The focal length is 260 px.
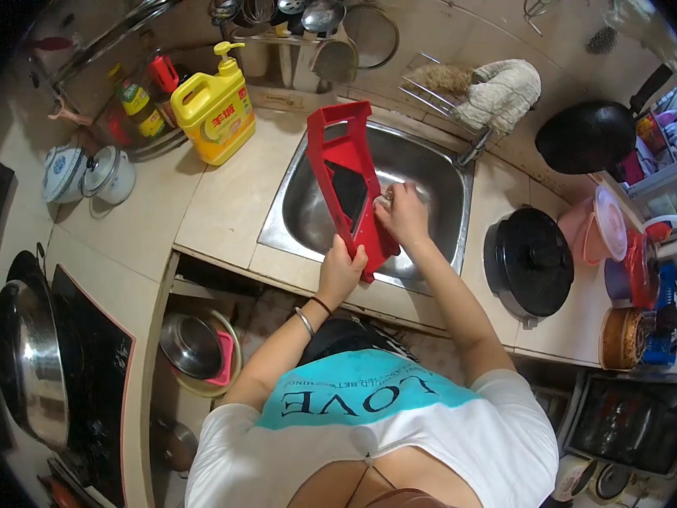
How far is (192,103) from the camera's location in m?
0.329

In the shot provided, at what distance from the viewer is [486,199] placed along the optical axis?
542 mm

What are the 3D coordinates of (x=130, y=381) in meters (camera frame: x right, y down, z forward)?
(-0.482, 0.284, 0.396)

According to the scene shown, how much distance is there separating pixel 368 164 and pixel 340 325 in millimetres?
284

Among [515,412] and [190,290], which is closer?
[515,412]

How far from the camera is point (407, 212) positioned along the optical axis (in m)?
0.416

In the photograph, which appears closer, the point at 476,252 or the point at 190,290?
the point at 476,252

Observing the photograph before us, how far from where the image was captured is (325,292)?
423mm

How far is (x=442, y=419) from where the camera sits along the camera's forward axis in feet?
0.654

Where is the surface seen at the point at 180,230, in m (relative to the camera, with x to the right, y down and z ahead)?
(-0.339, -0.053, 0.482)

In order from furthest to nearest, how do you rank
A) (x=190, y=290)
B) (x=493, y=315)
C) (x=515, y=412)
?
(x=190, y=290) → (x=493, y=315) → (x=515, y=412)

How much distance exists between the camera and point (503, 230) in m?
0.481

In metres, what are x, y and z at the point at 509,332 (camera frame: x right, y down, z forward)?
(0.389, 0.176, 0.479)

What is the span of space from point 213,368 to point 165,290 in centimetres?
62.2

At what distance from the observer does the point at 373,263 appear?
1.561 feet

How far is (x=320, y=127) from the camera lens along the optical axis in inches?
13.16

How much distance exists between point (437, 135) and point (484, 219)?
238mm

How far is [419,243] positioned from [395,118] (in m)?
0.352

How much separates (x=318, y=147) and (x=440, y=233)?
0.390 metres

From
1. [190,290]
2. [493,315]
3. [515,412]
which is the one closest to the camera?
[515,412]

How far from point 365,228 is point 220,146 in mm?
332

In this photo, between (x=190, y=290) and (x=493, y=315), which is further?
(x=190, y=290)

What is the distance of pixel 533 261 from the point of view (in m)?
0.455
